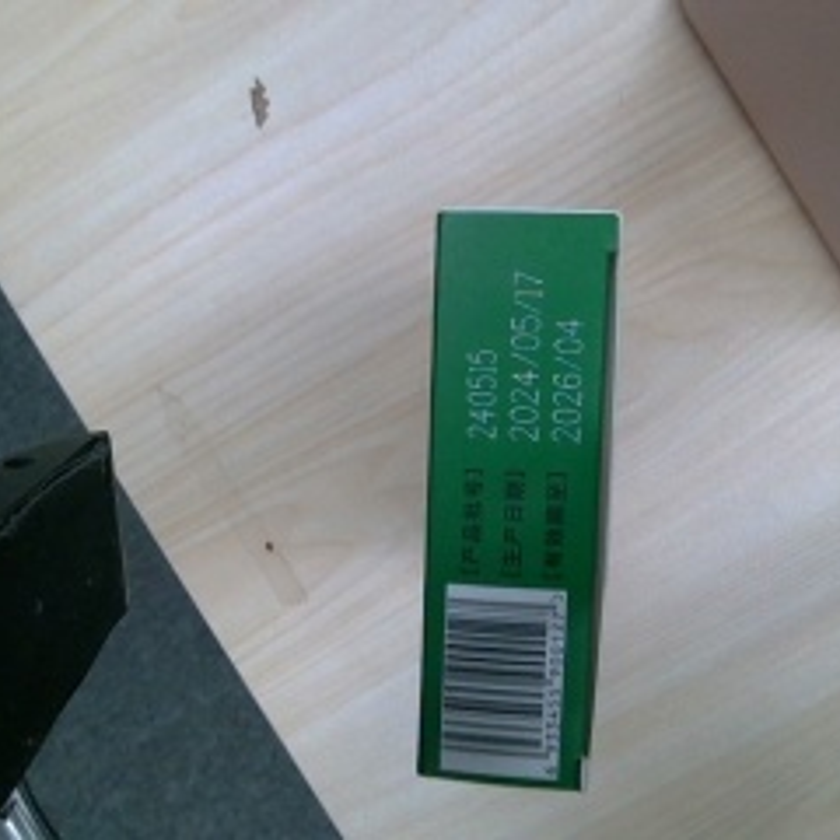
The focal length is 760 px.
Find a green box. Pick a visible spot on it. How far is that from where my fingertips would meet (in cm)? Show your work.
Where the fingertips would meet: at (487, 470), depth ≈ 11.4 cm
Green box: at (523, 271), depth ≈ 11.7 cm
Ahead = object depth - fingertip depth = 11.7 - 11.4 = 0.3 cm
Right of the fingertips ≈ 0.6 cm
Down from the fingertips ≈ -3.0 cm
Straight-line distance = sqrt(ahead^2 + right^2 + down^2) = sqrt(0.3^2 + 0.6^2 + (-3.0)^2) = 3.1 cm
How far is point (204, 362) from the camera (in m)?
0.266
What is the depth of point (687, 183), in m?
0.250
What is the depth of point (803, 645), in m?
0.260
